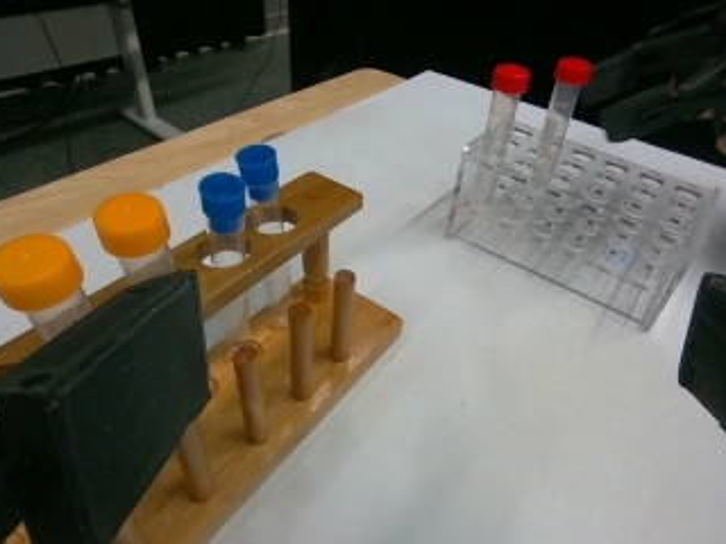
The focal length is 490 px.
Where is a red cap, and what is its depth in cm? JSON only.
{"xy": [511, 75], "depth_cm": 29.1}
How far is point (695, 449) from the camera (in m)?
0.254
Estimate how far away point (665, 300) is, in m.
0.301
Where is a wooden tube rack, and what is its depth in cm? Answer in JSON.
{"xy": [175, 517], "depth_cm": 18.8}
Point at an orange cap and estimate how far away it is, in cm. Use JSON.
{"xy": [35, 270], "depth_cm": 13.1}
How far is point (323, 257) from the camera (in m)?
0.266
